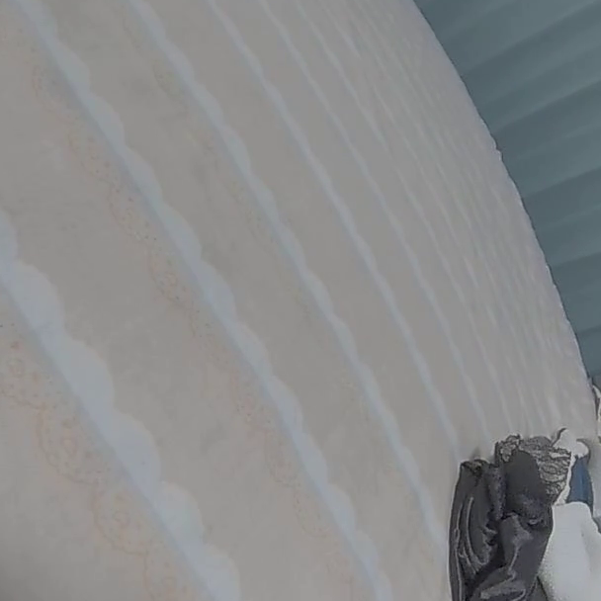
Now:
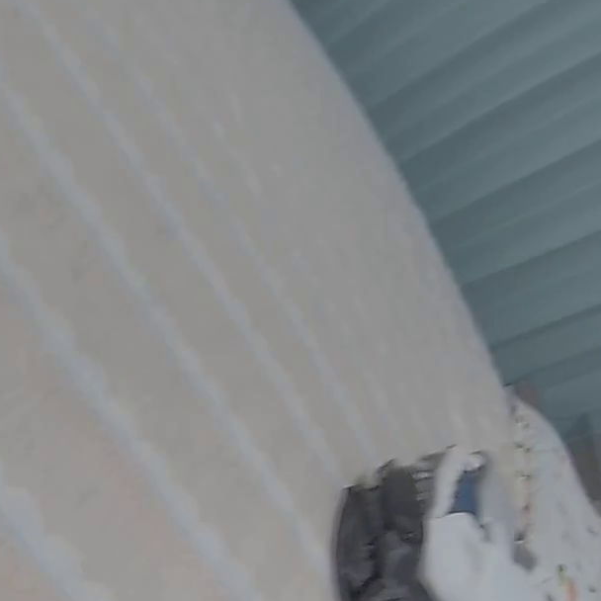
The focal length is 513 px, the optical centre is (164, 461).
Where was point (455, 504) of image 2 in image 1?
[572, 492]
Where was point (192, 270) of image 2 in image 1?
[318, 195]
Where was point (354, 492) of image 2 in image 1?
[472, 468]
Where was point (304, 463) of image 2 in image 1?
[428, 428]
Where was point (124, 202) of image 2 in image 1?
[247, 109]
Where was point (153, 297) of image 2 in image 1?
[281, 215]
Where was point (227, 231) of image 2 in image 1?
[350, 163]
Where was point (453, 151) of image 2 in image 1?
[545, 126]
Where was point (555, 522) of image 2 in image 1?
out of view
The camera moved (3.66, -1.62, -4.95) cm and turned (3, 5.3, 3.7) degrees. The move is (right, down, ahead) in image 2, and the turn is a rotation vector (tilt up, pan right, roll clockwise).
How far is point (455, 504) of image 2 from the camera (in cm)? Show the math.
In image 1: (572, 492)
Lens distortion: too large to triangulate
Depth by eye: about 42.3 cm
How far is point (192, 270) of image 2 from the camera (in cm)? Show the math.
In image 1: (318, 195)
Lens distortion: too large to triangulate
Depth by eye: about 34.4 cm
